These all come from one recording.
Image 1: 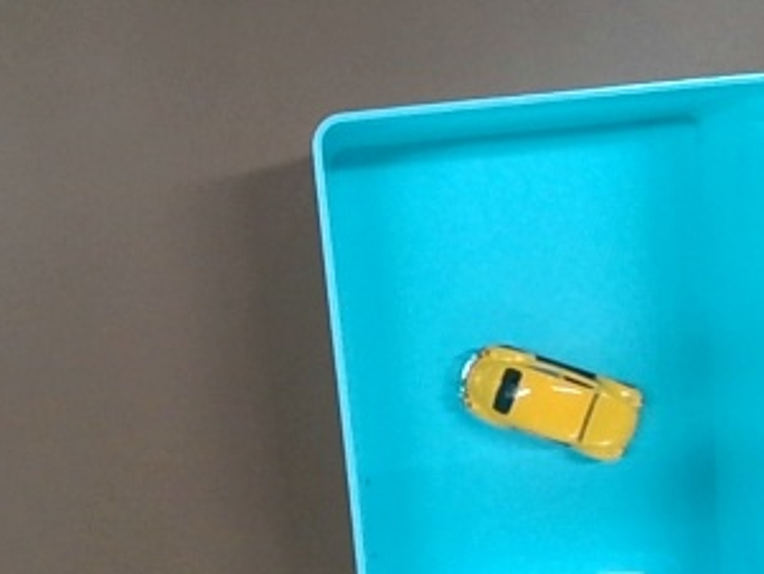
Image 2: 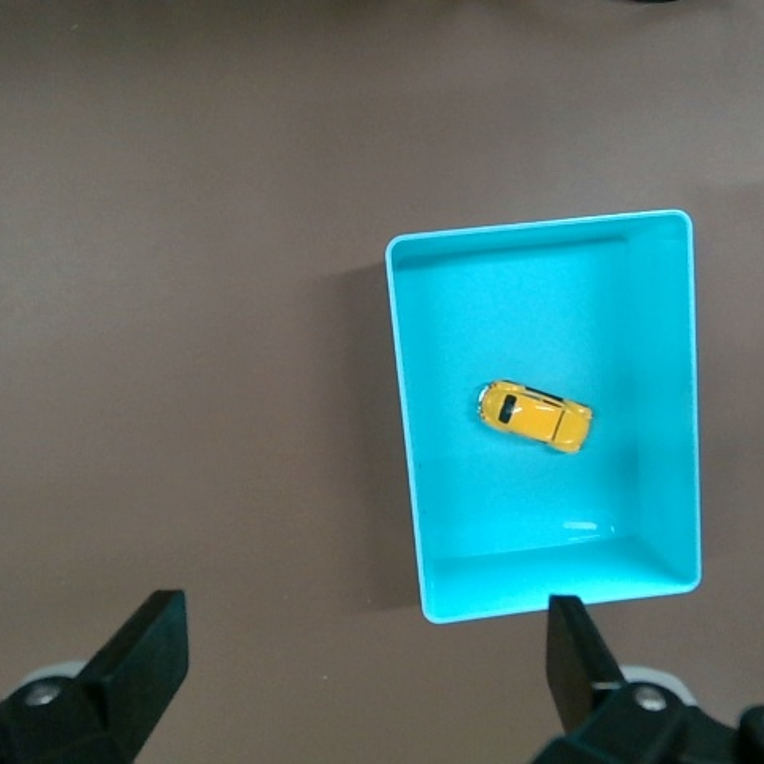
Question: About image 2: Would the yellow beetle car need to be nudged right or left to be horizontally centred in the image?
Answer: left

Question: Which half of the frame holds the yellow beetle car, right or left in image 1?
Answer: right

